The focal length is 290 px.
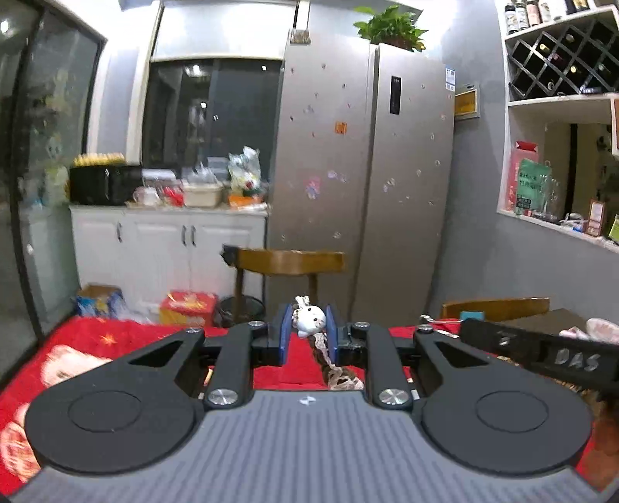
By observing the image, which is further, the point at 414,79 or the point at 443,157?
the point at 443,157

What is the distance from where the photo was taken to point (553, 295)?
81.3cm

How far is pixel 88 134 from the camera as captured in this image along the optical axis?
1632 mm

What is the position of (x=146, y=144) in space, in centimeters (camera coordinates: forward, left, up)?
(189.6, 126.9, 76.5)

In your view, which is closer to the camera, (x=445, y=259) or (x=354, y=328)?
(x=354, y=328)

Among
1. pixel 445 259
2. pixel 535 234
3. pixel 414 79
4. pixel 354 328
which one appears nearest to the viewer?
pixel 354 328

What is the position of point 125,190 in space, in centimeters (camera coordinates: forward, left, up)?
(159.3, 120.1, 34.3)

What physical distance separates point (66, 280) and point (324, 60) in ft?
7.262

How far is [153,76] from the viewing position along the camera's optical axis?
1.758 metres

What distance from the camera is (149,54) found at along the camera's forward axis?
5.363 ft

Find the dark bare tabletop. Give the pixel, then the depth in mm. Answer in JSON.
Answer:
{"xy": [549, 319], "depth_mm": 654}

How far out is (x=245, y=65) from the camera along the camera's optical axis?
1.838 metres

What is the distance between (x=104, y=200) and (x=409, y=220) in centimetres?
183.2

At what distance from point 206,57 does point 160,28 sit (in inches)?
21.49

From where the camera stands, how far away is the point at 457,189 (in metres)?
1.445

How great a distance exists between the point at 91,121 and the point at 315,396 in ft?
8.201

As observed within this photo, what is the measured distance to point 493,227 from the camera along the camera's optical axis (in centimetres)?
118.8

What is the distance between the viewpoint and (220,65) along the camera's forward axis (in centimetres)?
181.6
